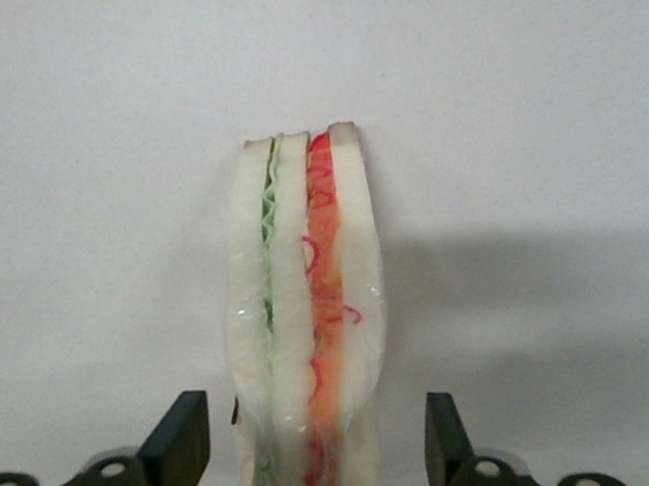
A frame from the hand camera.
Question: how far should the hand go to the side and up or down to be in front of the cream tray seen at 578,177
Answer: right: 10.3 cm / up: 6.8 cm

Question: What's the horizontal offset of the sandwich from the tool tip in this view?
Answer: left: 0.3 cm

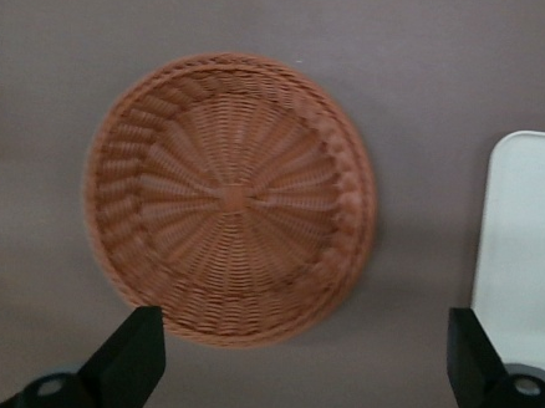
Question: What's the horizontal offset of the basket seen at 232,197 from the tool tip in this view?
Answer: left: 10.6 cm

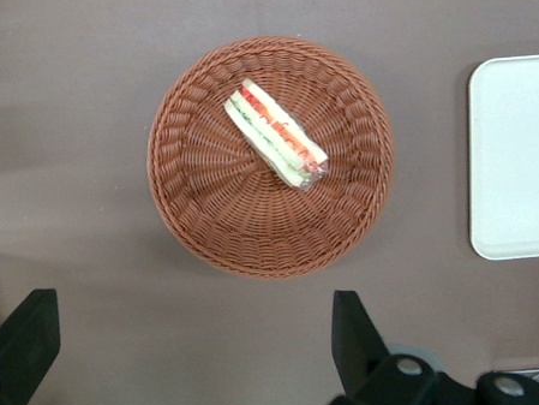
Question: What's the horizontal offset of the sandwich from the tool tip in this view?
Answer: right: 6.2 cm

